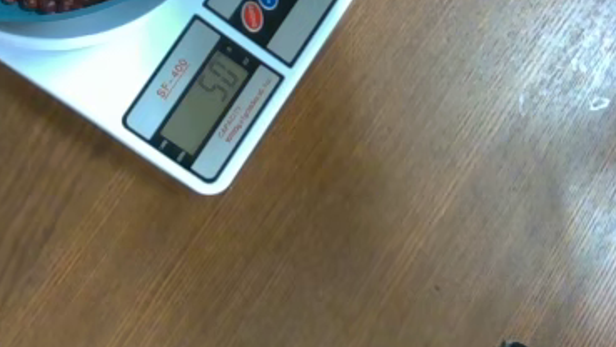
I'd like the distance from the camera to pixel column 181, row 319. Round it. About 28cm.
distance from camera to pixel column 27, row 282? Round it. Roughly 26cm from the viewpoint.
Estimate how far from the lens pixel column 284, row 176 is. Round it. That's 29cm.
I'd like the distance from the camera to pixel column 262, row 239. Round it. Depth: 29cm.
Let me check the distance from pixel column 294, row 256 to pixel column 262, row 239. Round it. Best guess: 2cm.
What's the camera depth reading for pixel column 568, row 266? Round it. Close to 32cm.
Could you work out the distance between pixel column 284, row 176 and pixel column 27, row 282? Round it. About 15cm.
